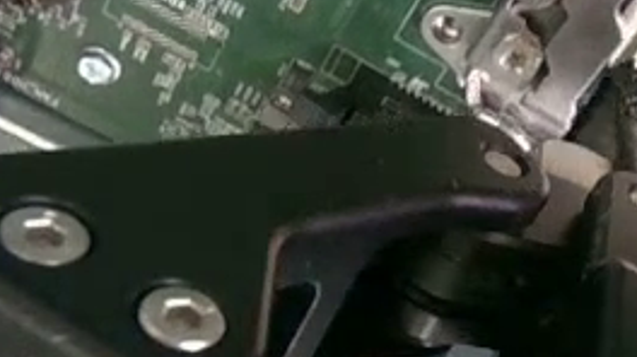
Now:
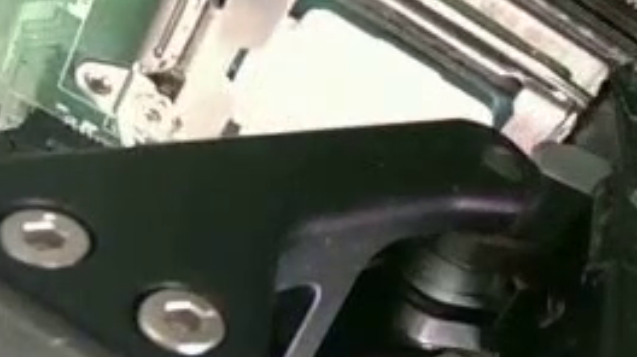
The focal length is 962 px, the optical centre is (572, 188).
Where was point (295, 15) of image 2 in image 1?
out of view
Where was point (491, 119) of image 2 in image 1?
out of view
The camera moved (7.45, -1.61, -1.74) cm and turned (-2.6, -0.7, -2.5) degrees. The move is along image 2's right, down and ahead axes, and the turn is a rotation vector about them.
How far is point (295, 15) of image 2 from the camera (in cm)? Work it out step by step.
Same point in image 1: out of view, so can't triangulate
Depth ≈ 16.7 cm
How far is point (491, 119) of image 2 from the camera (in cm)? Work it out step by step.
Same point in image 1: out of view, so can't triangulate
Depth ≈ 17.4 cm
